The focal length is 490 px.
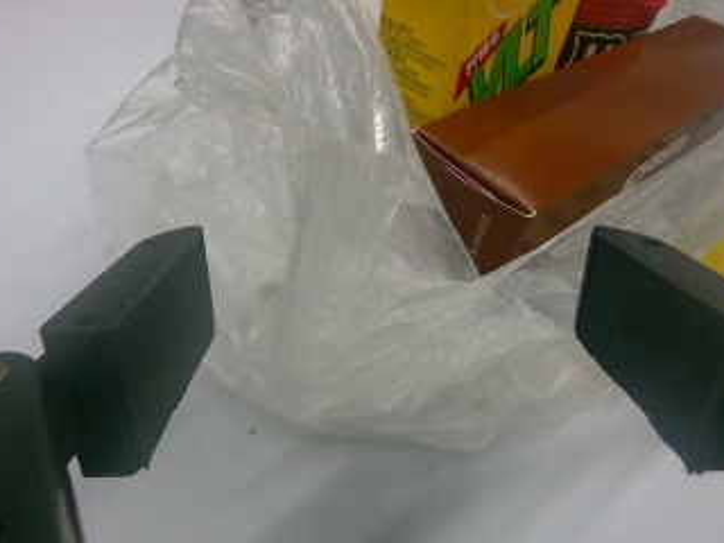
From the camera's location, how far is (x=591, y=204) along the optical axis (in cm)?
15.0

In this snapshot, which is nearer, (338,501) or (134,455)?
(134,455)

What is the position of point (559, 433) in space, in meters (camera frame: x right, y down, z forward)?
(0.060, 0.049, 0.148)

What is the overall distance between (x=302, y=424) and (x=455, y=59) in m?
0.125

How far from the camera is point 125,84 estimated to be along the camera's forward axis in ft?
0.875

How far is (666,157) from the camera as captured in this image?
17.2 centimetres

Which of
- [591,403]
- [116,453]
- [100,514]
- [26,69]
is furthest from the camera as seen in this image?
[26,69]

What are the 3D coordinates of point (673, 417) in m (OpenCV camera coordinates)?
(0.050, 0.024, 0.078)

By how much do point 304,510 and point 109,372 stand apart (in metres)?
0.083

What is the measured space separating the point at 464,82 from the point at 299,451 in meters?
0.131

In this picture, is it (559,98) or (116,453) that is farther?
(559,98)

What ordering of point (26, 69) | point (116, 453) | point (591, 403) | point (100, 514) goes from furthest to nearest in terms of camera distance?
point (26, 69), point (591, 403), point (100, 514), point (116, 453)

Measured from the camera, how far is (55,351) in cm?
6.6

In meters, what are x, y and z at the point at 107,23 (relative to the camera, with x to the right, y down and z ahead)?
(-0.165, -0.161, 0.315)

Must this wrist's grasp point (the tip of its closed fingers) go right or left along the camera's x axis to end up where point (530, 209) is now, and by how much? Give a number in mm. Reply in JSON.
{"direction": "right", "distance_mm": 35}

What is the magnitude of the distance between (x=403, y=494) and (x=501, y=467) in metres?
0.030

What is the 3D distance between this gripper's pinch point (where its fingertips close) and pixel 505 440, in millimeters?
64

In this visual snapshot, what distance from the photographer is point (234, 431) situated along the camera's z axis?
0.143 meters

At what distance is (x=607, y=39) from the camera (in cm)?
20.9

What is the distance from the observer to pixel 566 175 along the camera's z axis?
0.142 m

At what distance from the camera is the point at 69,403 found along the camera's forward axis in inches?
2.66

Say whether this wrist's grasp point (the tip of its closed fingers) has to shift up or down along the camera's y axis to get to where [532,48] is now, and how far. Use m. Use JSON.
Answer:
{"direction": "up", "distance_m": 0.089}

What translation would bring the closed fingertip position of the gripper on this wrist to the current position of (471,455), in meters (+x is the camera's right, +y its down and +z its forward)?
(0.021, 0.047, 0.030)

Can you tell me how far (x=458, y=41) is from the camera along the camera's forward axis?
157 mm

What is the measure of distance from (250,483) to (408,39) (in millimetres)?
149

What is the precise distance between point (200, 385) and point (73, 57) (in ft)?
0.783

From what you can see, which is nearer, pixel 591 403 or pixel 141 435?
pixel 141 435
